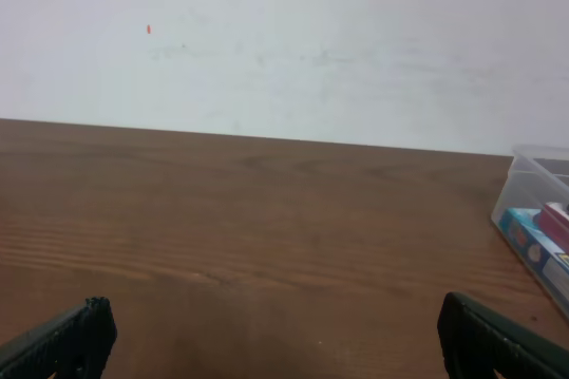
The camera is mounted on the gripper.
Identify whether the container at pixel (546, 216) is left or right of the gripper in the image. right
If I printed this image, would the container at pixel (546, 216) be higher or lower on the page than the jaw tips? higher
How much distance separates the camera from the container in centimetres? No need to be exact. 35
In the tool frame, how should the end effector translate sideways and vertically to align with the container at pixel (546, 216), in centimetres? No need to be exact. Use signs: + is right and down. (29, 11)
